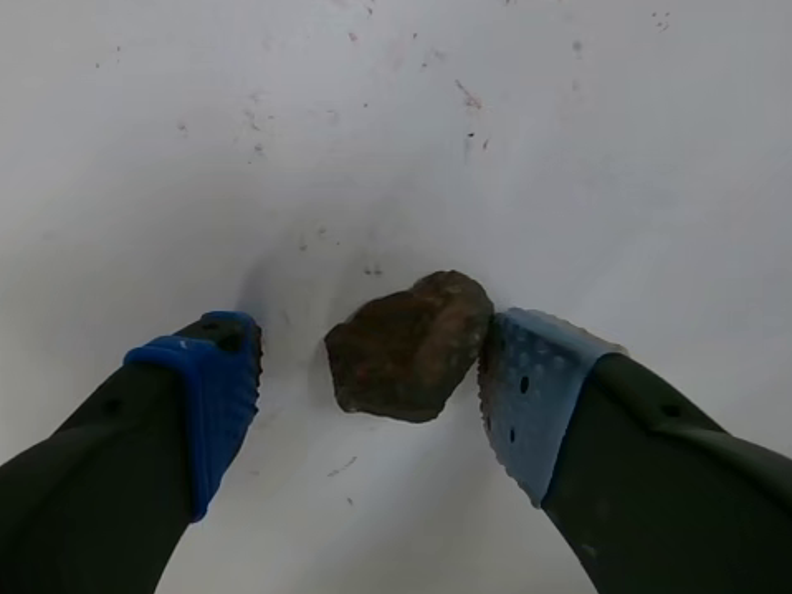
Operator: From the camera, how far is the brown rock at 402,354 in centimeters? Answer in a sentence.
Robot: Measured from the camera, the brown rock at 402,354 is 10.7 cm away.
